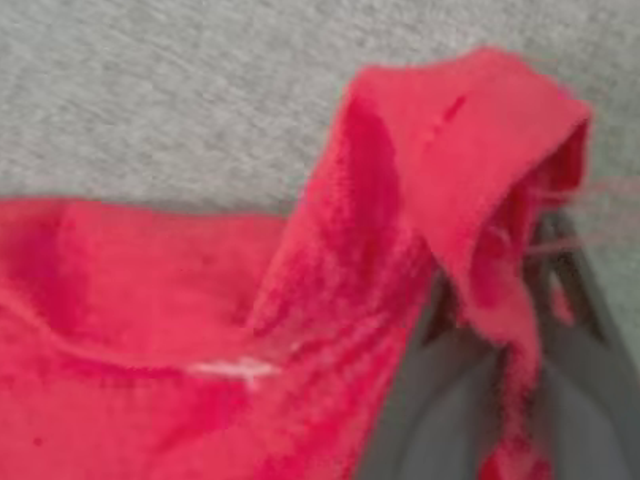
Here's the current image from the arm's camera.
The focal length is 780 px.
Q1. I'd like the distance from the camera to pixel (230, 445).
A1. 4.9 inches

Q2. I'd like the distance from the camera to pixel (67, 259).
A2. 5.1 inches

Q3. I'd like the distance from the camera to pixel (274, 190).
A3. 4.9 inches

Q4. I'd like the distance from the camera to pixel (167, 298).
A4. 4.8 inches

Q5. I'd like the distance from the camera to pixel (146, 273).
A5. 4.9 inches

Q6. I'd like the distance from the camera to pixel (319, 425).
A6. 4.6 inches

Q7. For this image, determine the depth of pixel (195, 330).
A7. 4.8 inches

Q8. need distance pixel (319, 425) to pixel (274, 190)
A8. 1.4 inches

